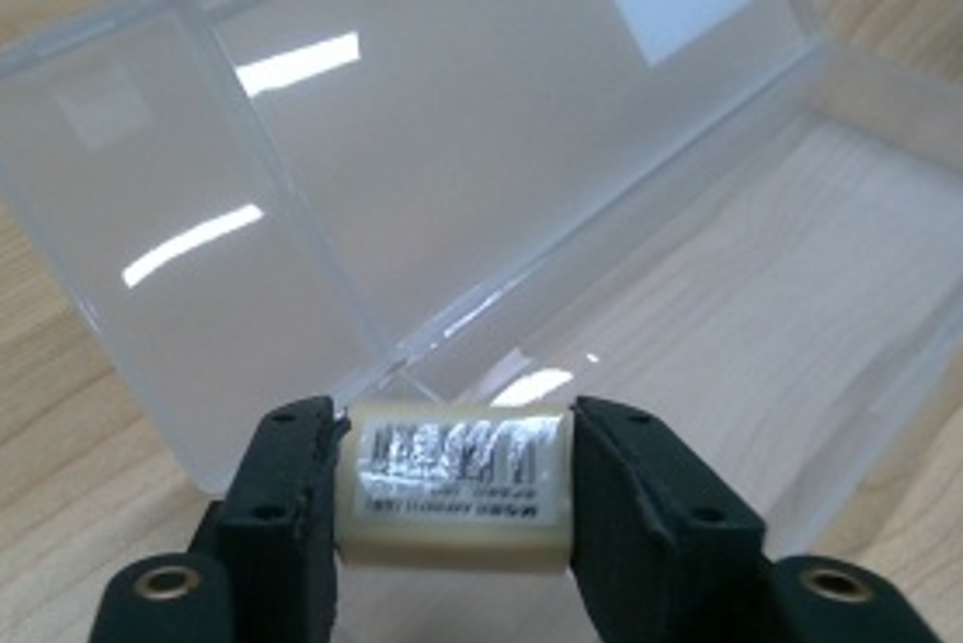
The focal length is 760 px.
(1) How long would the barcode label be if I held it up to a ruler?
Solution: About 2.6cm
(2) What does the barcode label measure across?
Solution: About 1.2cm
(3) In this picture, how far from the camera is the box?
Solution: About 18.2cm
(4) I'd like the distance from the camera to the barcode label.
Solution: About 9.4cm
